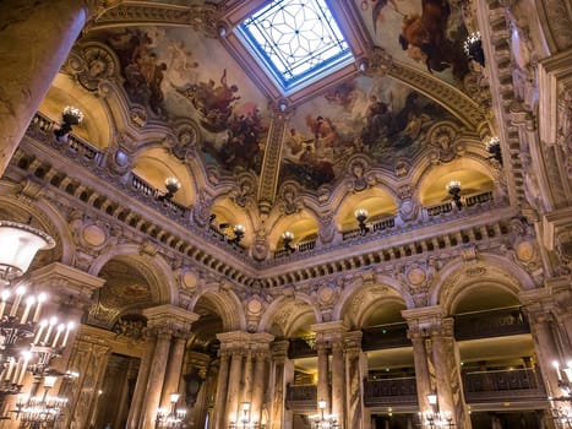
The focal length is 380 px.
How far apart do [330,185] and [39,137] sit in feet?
35.7

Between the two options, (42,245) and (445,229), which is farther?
(445,229)

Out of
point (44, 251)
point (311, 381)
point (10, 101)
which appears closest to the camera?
point (10, 101)

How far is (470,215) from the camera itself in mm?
12599

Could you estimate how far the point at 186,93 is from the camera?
1541 cm

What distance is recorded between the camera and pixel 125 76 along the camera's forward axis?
45.7 ft

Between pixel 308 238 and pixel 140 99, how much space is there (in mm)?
9711

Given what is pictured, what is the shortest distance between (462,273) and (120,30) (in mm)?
14141

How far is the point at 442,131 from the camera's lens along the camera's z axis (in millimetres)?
14583

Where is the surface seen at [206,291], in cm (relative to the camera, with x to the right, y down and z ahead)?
(-294, 287, 1451)

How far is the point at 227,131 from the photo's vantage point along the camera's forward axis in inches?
664

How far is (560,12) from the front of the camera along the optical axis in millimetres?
4308

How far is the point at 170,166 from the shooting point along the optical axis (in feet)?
51.3

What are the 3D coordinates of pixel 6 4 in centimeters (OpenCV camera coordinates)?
(-286, -216, 413)

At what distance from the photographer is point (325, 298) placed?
14.7 m

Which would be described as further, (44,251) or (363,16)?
(363,16)

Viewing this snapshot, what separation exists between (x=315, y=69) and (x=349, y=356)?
37.4 feet

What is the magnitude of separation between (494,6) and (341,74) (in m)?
9.32

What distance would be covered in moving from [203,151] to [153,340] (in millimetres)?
7891

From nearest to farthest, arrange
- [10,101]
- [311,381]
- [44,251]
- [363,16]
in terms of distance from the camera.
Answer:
1. [10,101]
2. [44,251]
3. [363,16]
4. [311,381]

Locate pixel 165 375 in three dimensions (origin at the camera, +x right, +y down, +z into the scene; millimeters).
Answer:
(-3803, 5151, 12481)

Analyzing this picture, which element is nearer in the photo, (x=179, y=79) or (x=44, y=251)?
(x=44, y=251)

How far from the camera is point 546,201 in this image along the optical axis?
22.7 ft
